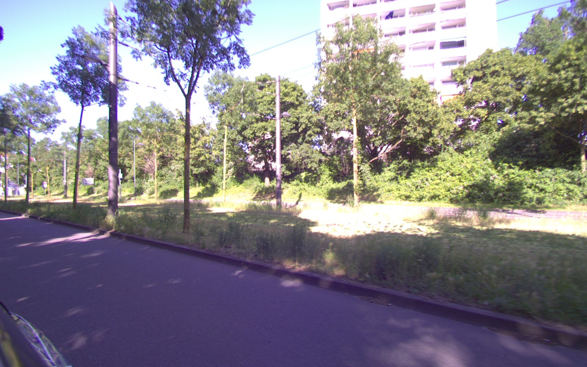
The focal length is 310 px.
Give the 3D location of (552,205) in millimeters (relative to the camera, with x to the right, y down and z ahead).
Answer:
(14599, 1226, 17911)

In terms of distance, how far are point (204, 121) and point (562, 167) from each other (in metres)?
38.3

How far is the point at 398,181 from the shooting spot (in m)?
26.8

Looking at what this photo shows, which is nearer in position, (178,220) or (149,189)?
(178,220)

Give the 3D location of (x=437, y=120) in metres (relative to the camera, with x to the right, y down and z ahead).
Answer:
(12.09, -5.16, 26.60)

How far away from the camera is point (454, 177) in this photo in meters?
24.0

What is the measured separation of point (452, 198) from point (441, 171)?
3.43m

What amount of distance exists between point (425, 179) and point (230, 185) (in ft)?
77.3

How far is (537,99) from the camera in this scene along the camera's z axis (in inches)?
760

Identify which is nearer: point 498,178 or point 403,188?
point 498,178

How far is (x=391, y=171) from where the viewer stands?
29.0 meters

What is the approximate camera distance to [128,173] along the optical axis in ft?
172

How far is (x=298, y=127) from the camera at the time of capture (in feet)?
111

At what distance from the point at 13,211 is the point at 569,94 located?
34.3m

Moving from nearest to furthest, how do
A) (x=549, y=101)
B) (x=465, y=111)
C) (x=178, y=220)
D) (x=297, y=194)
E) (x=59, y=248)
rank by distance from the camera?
(x=59, y=248), (x=178, y=220), (x=549, y=101), (x=465, y=111), (x=297, y=194)

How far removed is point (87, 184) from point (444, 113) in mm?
66240

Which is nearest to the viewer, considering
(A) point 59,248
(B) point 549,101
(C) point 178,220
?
(A) point 59,248

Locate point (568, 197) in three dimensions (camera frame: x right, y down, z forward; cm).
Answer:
(1585, 77, 1834)

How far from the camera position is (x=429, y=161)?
91.8 ft

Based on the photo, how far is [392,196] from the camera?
24858 millimetres

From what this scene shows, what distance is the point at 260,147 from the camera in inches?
1281

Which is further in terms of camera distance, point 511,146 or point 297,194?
point 297,194

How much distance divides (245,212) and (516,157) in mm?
20866
